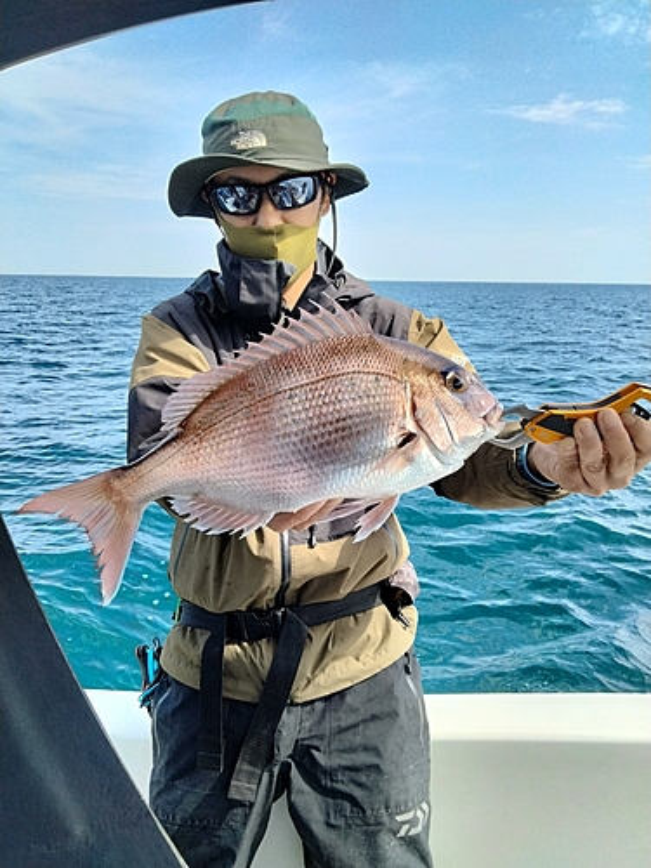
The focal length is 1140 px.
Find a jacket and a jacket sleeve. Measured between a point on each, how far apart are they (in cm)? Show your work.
Jacket: at (289, 552), depth ≈ 150.5 cm
Jacket sleeve: at (488, 459), depth ≈ 151.9 cm
Gap in the image plane ≈ 29.3 cm
Depth gap = 151.9 − 150.5 = 1.4 cm
Distance = √(gap in the image plane² + depth gap²) = √(29.3² + 1.4²) = 29.3 cm
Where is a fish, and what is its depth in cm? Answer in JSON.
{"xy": [289, 436], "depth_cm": 128.6}
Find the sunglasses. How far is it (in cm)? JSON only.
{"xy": [254, 195], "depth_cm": 154.3}
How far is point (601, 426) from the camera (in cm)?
129.7
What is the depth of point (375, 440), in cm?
125.5
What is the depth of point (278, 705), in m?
1.507
